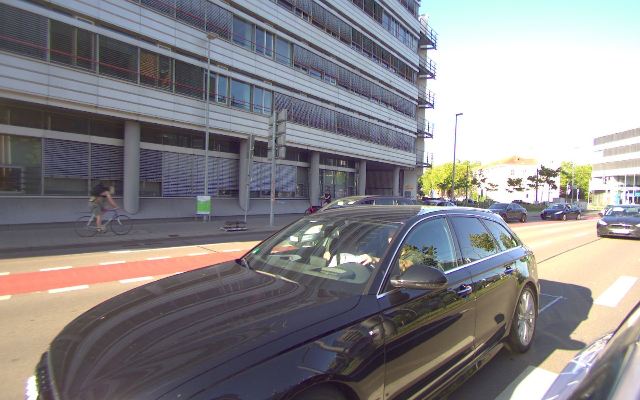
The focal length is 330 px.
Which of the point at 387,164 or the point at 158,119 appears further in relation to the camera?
the point at 387,164

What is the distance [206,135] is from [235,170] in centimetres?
345

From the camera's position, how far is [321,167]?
24801mm

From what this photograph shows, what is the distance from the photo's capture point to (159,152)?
15.8 meters

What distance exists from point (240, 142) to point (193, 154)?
2787 millimetres

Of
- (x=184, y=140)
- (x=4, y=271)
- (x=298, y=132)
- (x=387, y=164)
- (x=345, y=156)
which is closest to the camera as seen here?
(x=4, y=271)

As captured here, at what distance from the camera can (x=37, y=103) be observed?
12061mm

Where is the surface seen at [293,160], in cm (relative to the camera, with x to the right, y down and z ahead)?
(-151, -231, 2229)

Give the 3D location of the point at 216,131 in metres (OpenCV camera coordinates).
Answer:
(-5.06, -3.17, 16.92)

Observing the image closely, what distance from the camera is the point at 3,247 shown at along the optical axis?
8.74 m

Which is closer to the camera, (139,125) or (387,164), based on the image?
(139,125)

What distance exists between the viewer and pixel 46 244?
9.41 m

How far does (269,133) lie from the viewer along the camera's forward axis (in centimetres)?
1665

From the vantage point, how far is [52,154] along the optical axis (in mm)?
12881

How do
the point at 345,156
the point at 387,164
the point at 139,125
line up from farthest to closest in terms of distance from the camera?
the point at 387,164 → the point at 345,156 → the point at 139,125

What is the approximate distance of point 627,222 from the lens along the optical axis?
1371 cm

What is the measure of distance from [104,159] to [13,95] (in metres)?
3.63

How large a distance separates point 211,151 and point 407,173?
1017 inches

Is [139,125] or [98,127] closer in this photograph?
[98,127]

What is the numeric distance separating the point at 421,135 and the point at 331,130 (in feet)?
59.7

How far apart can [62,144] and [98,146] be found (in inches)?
48.6

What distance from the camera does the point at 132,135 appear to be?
47.0 ft

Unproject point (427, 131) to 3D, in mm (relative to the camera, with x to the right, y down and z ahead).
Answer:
(12333, -6810, 36351)
